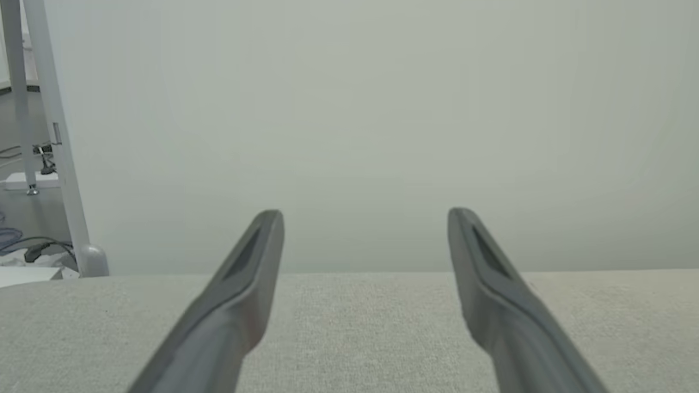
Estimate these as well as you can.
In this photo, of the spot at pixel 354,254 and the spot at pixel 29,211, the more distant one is the spot at pixel 29,211.
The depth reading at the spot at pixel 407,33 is 58.0 cm.
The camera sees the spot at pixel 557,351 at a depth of 6.7 cm.
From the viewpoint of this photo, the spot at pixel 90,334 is 36.7 cm away.
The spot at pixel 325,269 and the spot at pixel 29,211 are 113.3 cm apart.
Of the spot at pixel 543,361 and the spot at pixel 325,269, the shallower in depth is the spot at pixel 543,361.
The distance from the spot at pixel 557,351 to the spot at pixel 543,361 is 0.3 cm.
